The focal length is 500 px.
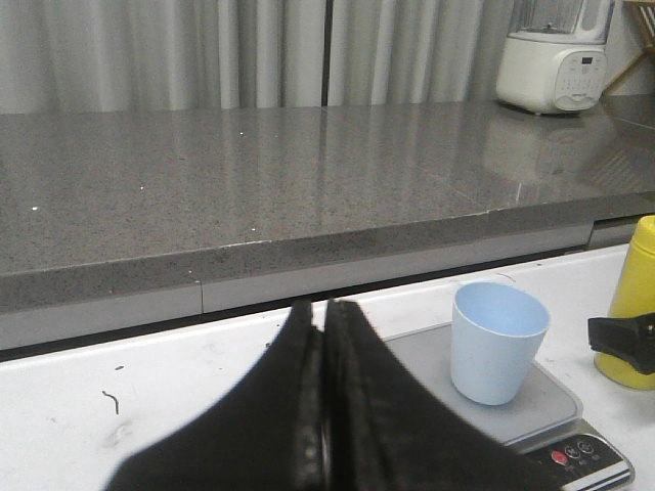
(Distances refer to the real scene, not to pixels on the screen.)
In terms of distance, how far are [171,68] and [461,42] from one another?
72.3cm

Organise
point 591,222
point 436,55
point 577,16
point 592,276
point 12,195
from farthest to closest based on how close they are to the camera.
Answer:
point 436,55
point 577,16
point 591,222
point 592,276
point 12,195

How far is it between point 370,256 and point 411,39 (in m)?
0.81

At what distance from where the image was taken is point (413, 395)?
7.6 centimetres

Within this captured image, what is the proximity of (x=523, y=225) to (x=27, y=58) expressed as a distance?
924mm

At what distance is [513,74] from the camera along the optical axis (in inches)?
47.81

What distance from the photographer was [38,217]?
574 mm

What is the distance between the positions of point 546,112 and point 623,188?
46.1 centimetres

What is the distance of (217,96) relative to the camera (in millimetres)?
1125

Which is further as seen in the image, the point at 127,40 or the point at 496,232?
the point at 127,40

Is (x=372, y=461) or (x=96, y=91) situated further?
(x=96, y=91)

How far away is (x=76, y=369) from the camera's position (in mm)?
494

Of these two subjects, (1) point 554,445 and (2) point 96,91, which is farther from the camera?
(2) point 96,91

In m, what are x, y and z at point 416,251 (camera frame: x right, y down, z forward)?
(0.113, 0.036, 0.645)

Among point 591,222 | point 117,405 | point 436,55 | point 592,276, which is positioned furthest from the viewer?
point 436,55

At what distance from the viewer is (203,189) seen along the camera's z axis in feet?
2.21

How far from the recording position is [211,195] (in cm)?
65.6

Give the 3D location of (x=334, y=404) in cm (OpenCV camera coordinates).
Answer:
(0.1, 3.3, 9.2)

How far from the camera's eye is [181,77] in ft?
3.48

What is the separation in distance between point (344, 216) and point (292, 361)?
53.5 cm

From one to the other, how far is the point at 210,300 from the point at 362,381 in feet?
1.67

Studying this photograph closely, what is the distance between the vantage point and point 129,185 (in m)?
0.67

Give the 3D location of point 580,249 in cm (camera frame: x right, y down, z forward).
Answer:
(39.4, 4.1, 79.0)
